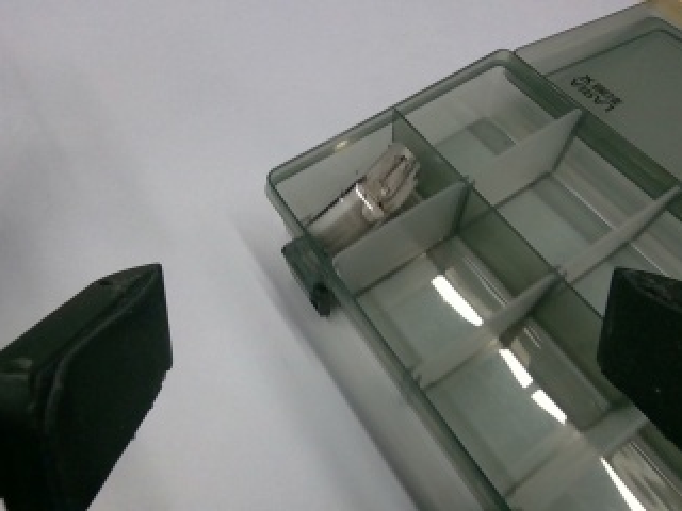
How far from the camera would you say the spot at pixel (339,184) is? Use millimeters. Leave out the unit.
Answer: 203
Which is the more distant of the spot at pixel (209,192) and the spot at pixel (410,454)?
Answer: spot at pixel (209,192)
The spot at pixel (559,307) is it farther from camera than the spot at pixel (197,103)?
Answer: No
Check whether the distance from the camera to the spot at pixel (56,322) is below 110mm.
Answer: Yes
